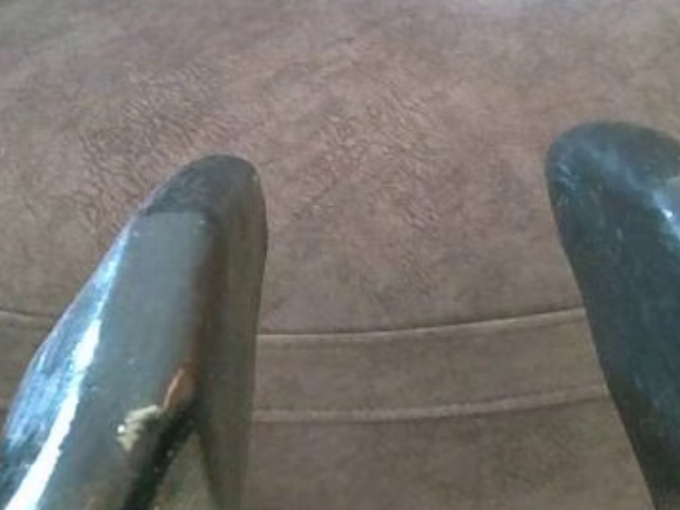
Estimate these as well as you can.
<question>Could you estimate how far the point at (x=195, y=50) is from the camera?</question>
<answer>13.6 inches</answer>
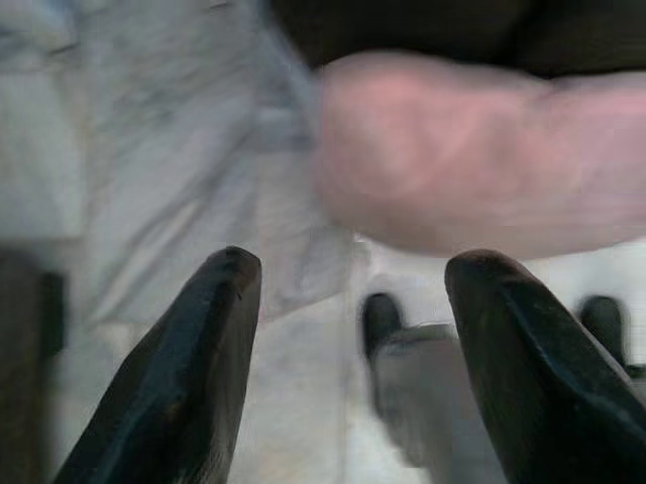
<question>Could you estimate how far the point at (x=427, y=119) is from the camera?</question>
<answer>12.4 inches</answer>
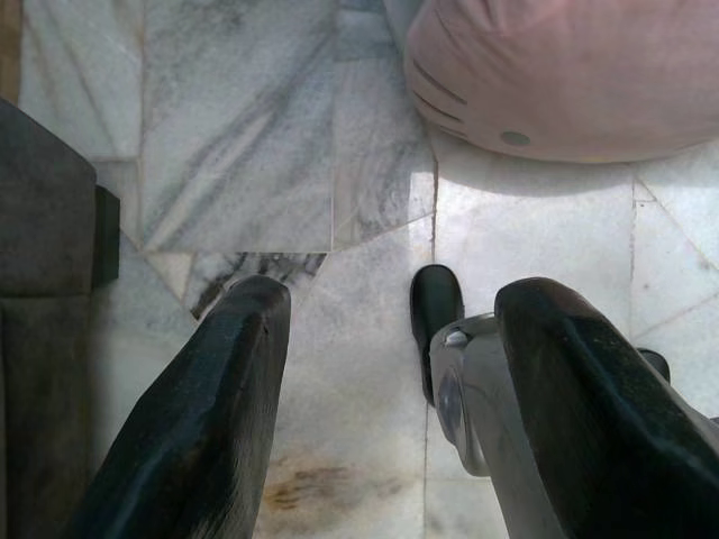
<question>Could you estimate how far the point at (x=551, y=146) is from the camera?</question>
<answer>19.5 inches</answer>
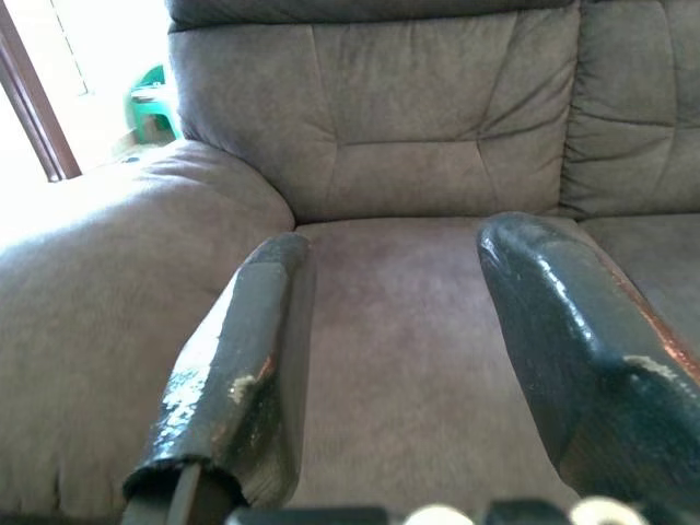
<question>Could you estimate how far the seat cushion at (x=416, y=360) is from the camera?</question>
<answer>17.0 inches</answer>
